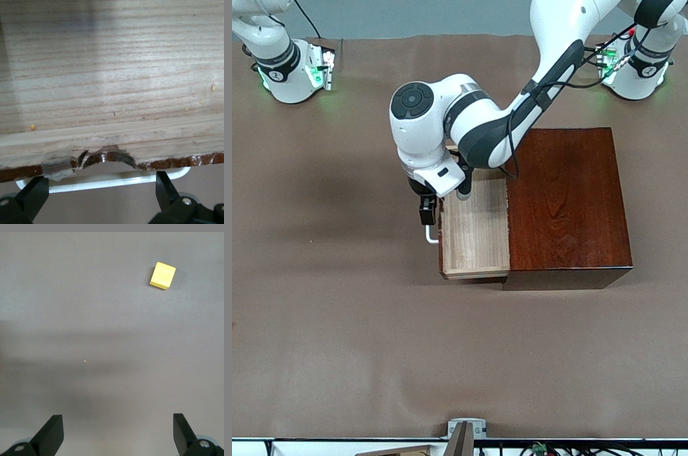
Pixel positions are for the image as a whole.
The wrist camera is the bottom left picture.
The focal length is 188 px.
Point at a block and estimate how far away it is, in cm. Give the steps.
Pixel: (162, 274)
Opposite edges: (152, 272), (172, 279)
Span in pixels = √((172 - 152)² + (279 - 272)²) = 21 px
Real span ≈ 5.0 cm
Depth = focal length · real span / span in pixels = 188 · 5.0 / 21 = 44.8 cm
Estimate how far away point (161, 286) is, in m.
0.483
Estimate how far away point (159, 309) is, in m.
0.519
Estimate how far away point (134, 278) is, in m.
0.505
